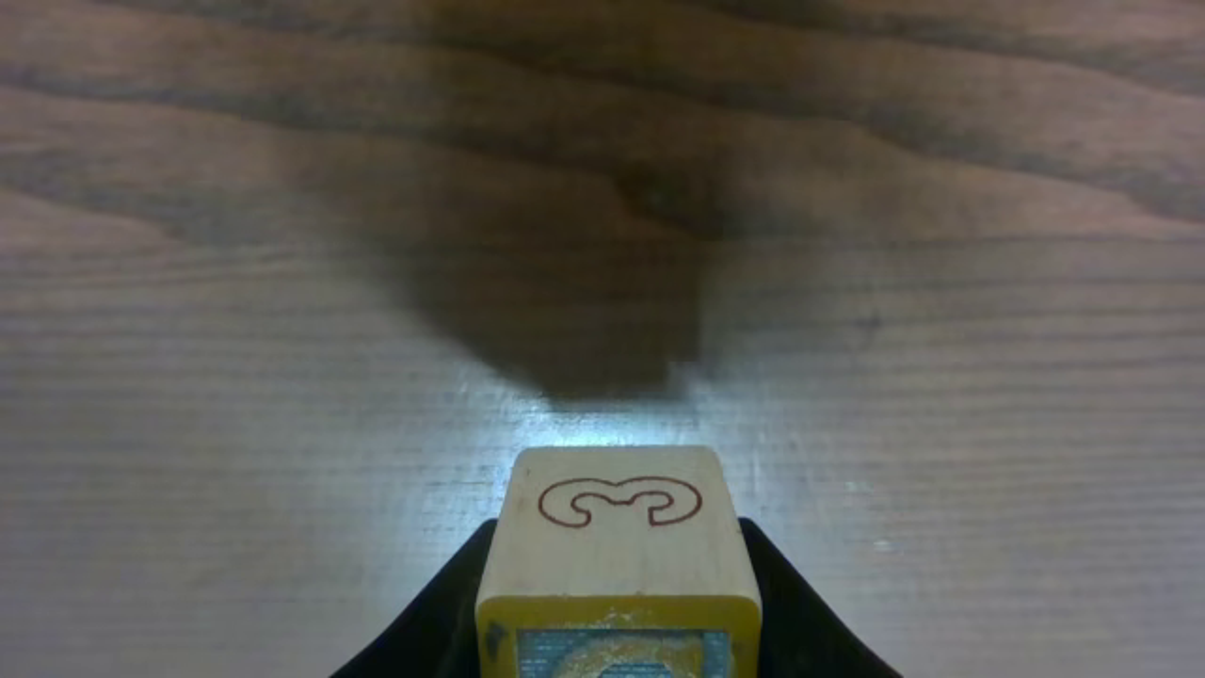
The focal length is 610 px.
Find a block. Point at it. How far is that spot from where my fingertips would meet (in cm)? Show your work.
Where the fingertips would meet: at (600, 556), depth ≈ 9.5 cm
Block: at (616, 599), depth ≈ 6.7 cm
Forward = object depth - fingertip depth = 6.7 - 9.5 = -2.8 cm
Right of the fingertips ≈ 0.2 cm
Down from the fingertips ≈ -0.5 cm
Distance = √(forward² + right² + down²) = √((-2.8)² + 0.2² + (-0.5)²) = 2.9 cm
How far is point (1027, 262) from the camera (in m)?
0.113
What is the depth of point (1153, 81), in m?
0.103
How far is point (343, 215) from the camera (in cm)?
10.7
